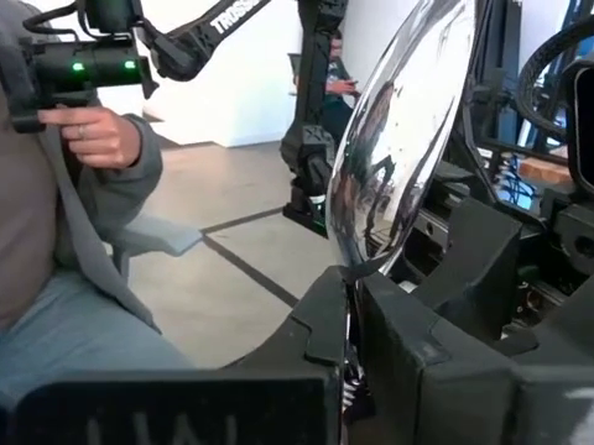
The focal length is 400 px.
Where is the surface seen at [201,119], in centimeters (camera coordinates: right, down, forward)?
(-75.9, -82.5, 325.4)

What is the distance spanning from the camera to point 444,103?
3.97 inches

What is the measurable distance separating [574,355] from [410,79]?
8.4 cm

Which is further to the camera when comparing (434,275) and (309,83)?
(309,83)

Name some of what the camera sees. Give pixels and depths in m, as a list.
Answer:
- seated person [3, 247]: 0.505 m
- spoon bowl [405, 136]: 0.102 m

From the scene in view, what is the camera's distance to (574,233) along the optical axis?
13.2 cm

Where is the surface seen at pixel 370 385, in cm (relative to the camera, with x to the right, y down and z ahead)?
(1.6, 3.6, 8.8)

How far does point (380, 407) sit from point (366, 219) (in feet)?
0.146

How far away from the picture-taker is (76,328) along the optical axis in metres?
0.566

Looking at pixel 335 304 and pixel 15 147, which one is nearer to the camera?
pixel 335 304

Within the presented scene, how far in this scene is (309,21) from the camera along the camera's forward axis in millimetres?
555

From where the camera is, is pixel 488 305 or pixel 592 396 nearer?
pixel 592 396

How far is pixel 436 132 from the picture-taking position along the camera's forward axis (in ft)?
0.333

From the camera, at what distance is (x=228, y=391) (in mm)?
35

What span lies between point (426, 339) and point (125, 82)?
0.519m

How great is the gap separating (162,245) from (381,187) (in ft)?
2.046

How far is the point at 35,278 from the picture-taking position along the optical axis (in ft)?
1.833

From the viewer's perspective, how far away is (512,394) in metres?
0.034
